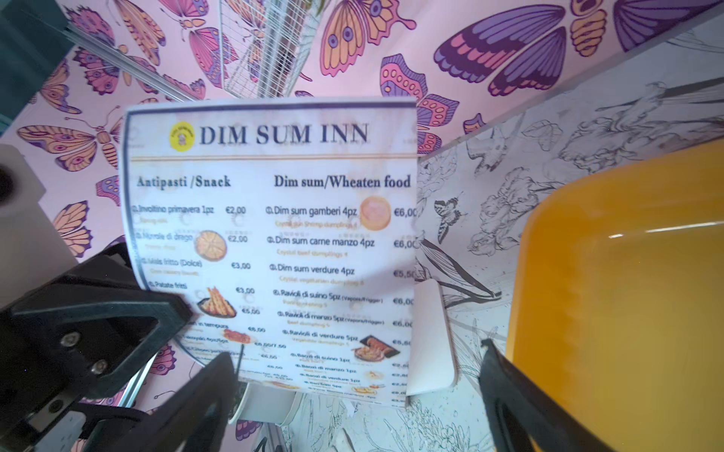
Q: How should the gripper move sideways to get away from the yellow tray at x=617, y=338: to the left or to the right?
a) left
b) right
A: a
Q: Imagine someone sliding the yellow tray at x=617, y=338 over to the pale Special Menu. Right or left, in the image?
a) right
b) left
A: b
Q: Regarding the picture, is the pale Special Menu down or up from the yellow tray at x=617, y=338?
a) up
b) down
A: a
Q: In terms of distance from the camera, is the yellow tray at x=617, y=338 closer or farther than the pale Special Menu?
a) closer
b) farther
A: b
